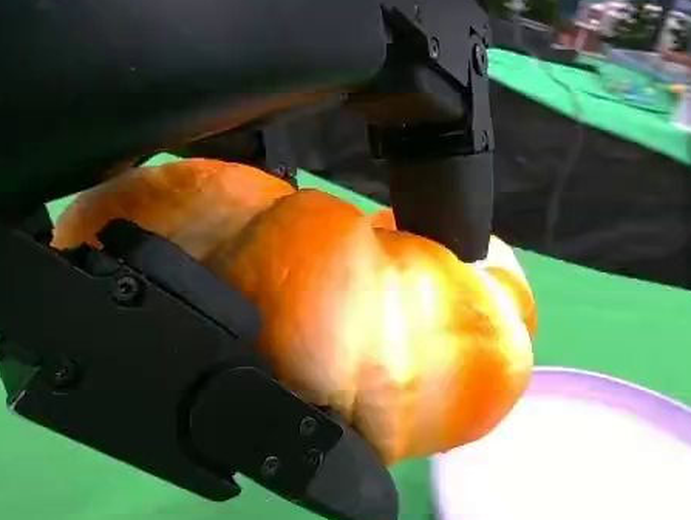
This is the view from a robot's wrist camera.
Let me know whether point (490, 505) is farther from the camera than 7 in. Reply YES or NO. YES
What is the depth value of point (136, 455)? Roughly 8.6 cm from the viewpoint.
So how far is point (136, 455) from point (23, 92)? Close to 5.1 cm.
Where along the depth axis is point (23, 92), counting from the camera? That's 5.7 cm.
